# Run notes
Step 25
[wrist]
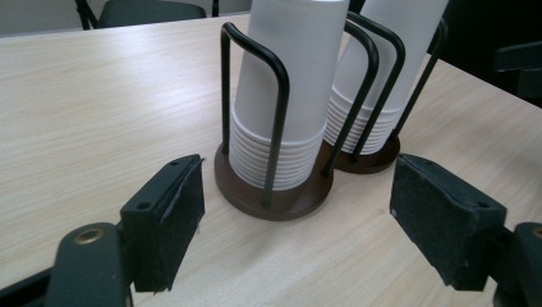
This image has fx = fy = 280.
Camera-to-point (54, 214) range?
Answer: 7.8 in.
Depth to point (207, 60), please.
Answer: 15.4 in.
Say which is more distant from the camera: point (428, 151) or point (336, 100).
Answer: Point (428, 151).
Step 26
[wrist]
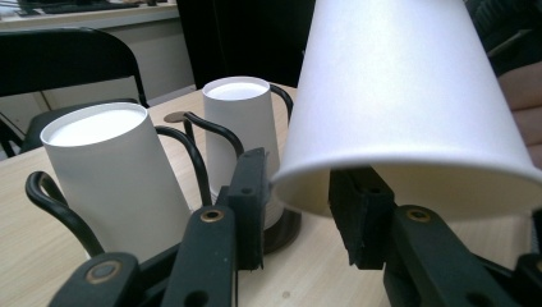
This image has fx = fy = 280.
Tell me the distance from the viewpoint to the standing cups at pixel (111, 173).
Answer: 5.8 in.
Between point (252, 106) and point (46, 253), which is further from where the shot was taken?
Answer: Point (46, 253).
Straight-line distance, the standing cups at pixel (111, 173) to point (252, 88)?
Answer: 4.7 in.
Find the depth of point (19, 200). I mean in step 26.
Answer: 13.0 in.
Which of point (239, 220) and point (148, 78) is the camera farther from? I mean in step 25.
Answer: Point (148, 78).
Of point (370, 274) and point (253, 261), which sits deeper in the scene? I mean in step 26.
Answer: Point (370, 274).
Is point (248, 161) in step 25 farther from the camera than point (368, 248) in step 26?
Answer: Yes.
